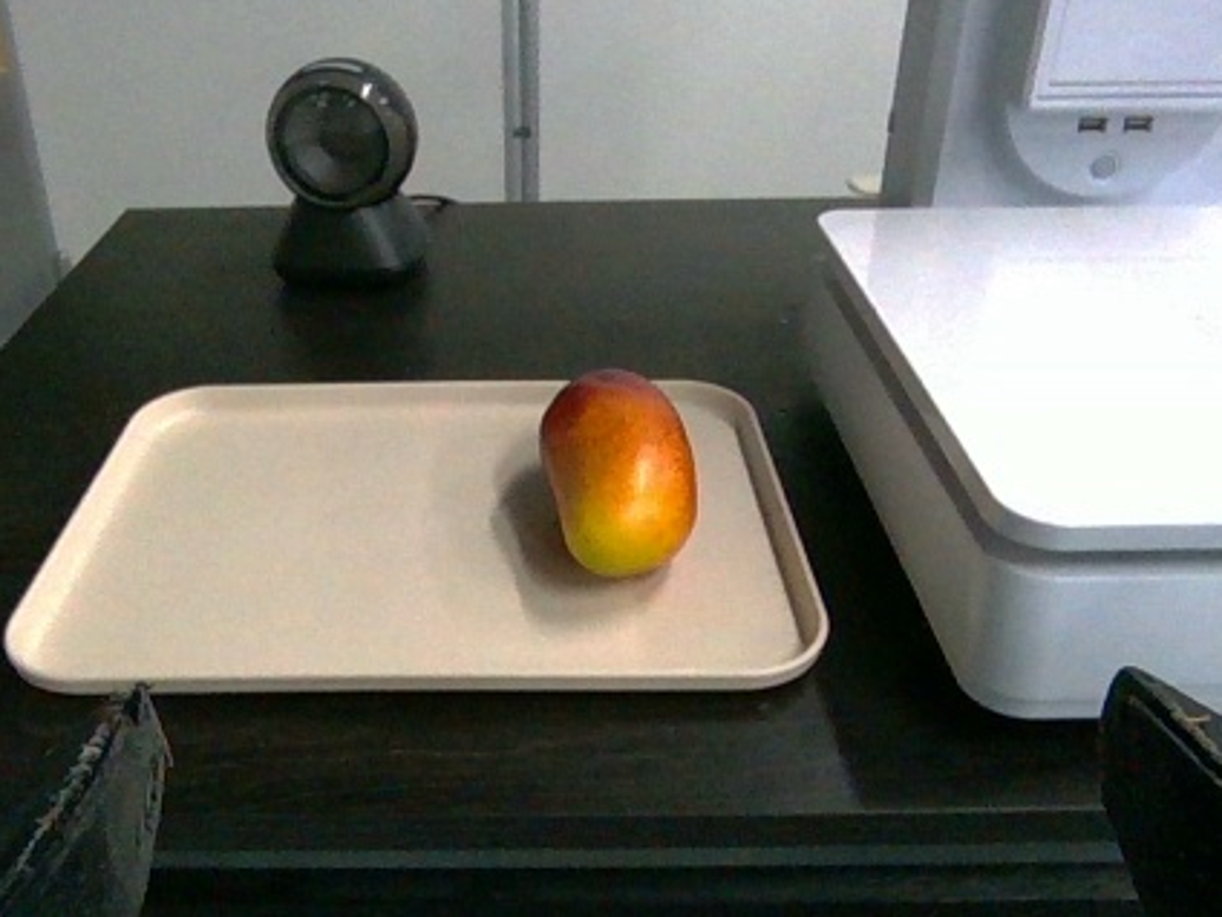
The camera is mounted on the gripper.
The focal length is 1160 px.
[request] Depth estimate for the beige tray, please.
Options: 18.8in | 10.0in
[reply] 18.8in
[request] Find the true width of the mango.
Options: 0.7in | 1.3in | 2.3in | 4.1in
[reply] 2.3in
[request] distance from camera to the round barcode scanner?
Options: 80.7in | 16.7in | 47.8in | 28.2in
[reply] 28.2in
